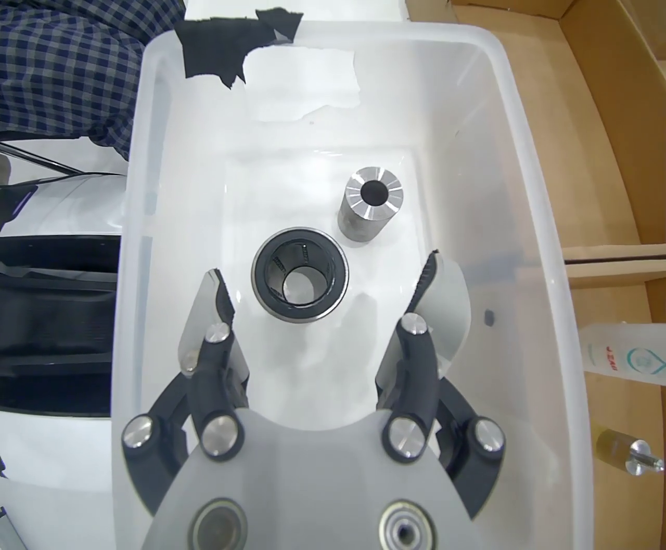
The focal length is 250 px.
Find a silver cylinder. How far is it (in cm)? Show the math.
Location: (373, 194)
Endpoints: (346, 184), (387, 221)
Span in the image = √((387 - 346)² + (221 - 184)²) = 55 px
Physical span ≈ 3.6 cm
Depth = focal length · physical span / span in the image = 250 · 3.6 / 55 = 16.4 cm
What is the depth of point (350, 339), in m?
0.191
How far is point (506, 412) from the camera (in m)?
0.130
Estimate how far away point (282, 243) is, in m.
0.132
